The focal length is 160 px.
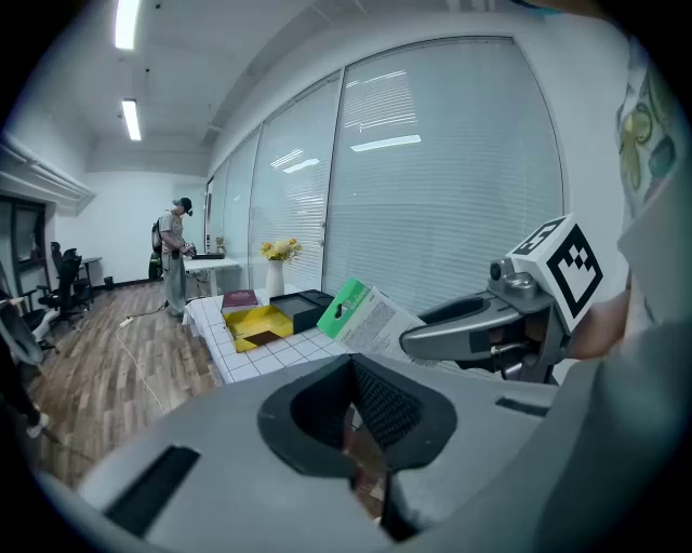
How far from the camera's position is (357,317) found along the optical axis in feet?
0.520

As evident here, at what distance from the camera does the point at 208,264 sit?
1571 mm

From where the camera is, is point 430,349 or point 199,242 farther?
point 199,242

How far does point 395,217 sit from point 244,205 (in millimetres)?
1663

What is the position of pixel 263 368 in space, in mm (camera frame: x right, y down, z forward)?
(-227, 250, 374)

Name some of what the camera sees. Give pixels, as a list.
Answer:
- person (173, 254)

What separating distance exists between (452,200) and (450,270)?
0.278 metres

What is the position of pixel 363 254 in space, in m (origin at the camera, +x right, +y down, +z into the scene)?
(0.078, -0.106, 0.801)

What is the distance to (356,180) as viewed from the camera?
0.774 metres

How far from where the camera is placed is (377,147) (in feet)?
2.234

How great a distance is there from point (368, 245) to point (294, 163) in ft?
2.821

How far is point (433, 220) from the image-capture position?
0.599m

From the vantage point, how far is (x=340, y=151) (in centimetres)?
80.3

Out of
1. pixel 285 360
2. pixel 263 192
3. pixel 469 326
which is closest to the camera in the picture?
pixel 469 326

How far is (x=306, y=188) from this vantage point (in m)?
0.971

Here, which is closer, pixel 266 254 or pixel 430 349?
pixel 430 349

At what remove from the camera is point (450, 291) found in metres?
0.590

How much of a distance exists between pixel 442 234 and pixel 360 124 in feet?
2.461
